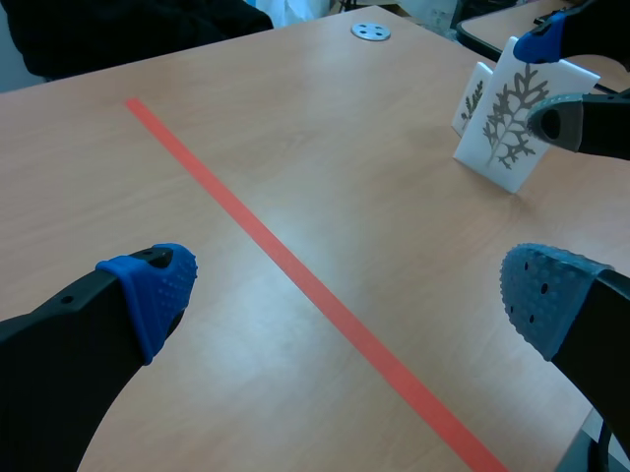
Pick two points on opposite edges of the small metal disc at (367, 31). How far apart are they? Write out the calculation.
Real size ≈ 7.0 cm
Edges: (351, 31), (390, 31)
Size in the image = 390 - 351 = 39 px
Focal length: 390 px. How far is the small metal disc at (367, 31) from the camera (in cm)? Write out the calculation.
Depth = focal length · real size / size in the image = 390 · 7.0 / 39 = 70.0 cm
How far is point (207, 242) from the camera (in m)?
0.355
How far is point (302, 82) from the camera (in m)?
0.531
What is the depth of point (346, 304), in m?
0.330
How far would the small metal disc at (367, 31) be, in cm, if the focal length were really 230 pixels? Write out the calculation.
Depth = focal length · real size / size in the image = 230 · 7.0 / 39 = 41.3 cm
